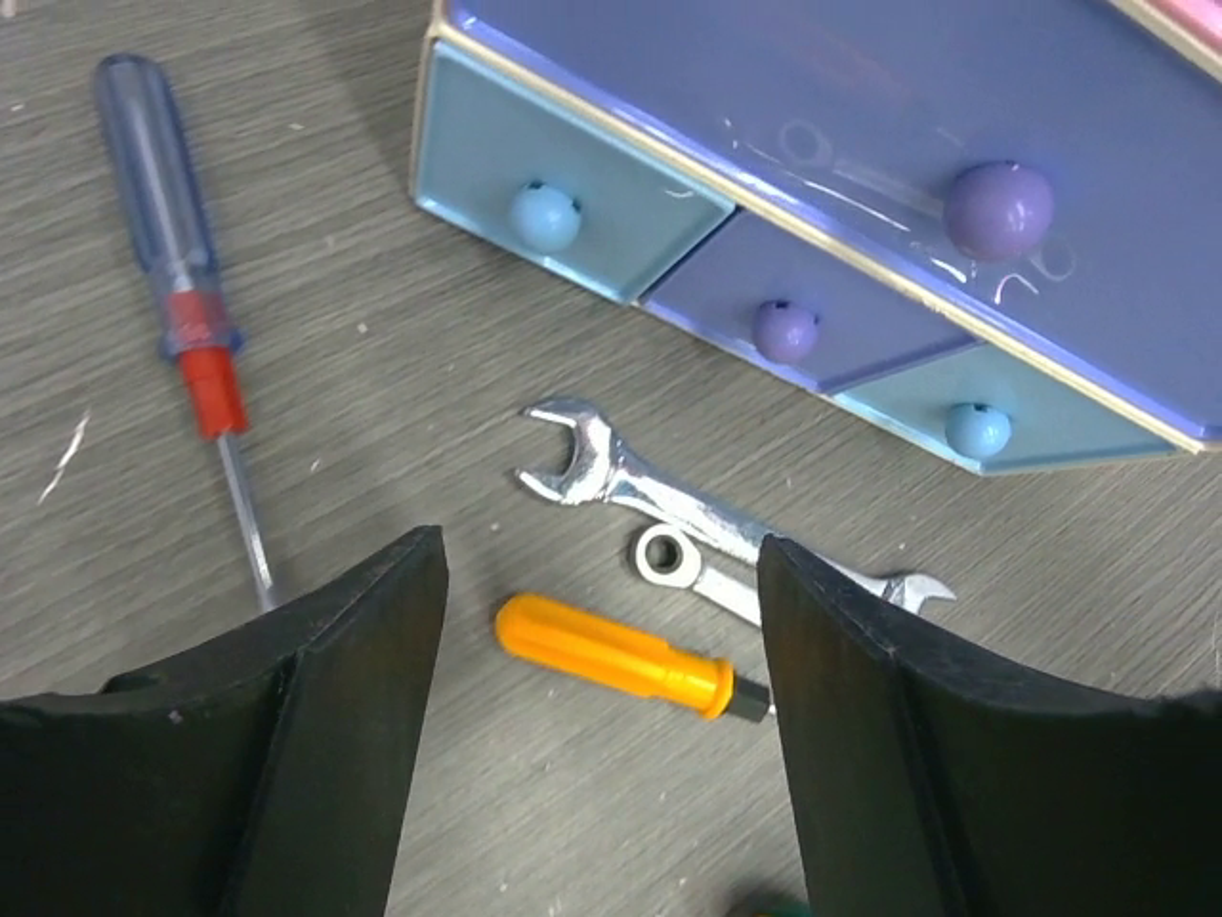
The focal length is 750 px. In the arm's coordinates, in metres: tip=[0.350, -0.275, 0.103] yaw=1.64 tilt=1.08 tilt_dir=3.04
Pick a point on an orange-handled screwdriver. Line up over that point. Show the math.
Orange-handled screwdriver: at (545, 631)
Going straight down, the gripper lands at: (518, 562)
Error right in the image ≈ 0.006 m
Error up in the image ≈ -0.020 m
Image right, in the arm's axes = (cos(yaw), sin(yaw)) = (cos(1.64), sin(1.64)) = (-0.069, 0.998)
Image up, in the arm's axes = (-sin(yaw), cos(yaw)) = (-0.998, -0.069)
Move = error right * image right + error up * image up = 0.006 * (-0.069, 0.998) + (-0.020) * (-0.998, -0.069) = (0.020, 0.007) m
Goal = tip + move = (0.350, -0.275) + (0.020, 0.007) = (0.370, -0.268) m
Length of the move = sqrt(0.020^2 + 0.007^2) = 0.021 m
Already lined up (within 0.02 m)? 0.021 >= 0.02, so no
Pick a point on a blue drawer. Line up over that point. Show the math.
Blue drawer: at (510, 167)
Going straight down, the gripper lands at: (518, 562)
Error right in the image ≈ -0.015 m
Error up in the image ≈ 0.097 m
Image right, in the arm's axes = (cos(yaw), sin(yaw)) = (cos(1.64), sin(1.64)) = (-0.069, 0.998)
Image up, in the arm's axes = (-sin(yaw), cos(yaw)) = (-0.998, -0.069)
Move = error right * image right + error up * image up = -0.015 * (-0.069, 0.998) + 0.097 * (-0.998, -0.069) = (-0.096, -0.022) m
Goal = tip + move = (0.350, -0.275) + (-0.096, -0.022) = (0.254, -0.297) m
Length of the move = sqrt((-0.096)^2 + (-0.022)^2) = 0.098 m
Already lined up (within 0.02 m)? 0.098 >= 0.02, so no
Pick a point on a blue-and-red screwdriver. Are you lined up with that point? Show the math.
Blue-and-red screwdriver: at (134, 96)
Going straight down, the gripper lands at: (518, 562)
Error right in the image ≈ -0.110 m
Error up in the image ≈ 0.117 m
Image right, in the arm's axes = (cos(yaw), sin(yaw)) = (cos(1.64), sin(1.64)) = (-0.069, 0.998)
Image up, in the arm's axes = (-sin(yaw), cos(yaw)) = (-0.998, -0.069)
Move = error right * image right + error up * image up = -0.110 * (-0.069, 0.998) + 0.117 * (-0.998, -0.069) = (-0.109, -0.118) m
Goal = tip + move = (0.350, -0.275) + (-0.109, -0.118) = (0.241, -0.393) m
Length of the move = sqrt((-0.109)^2 + (-0.118)^2) = 0.161 m
Lined up (within 0.02 m)? 0.161 >= 0.02, so no
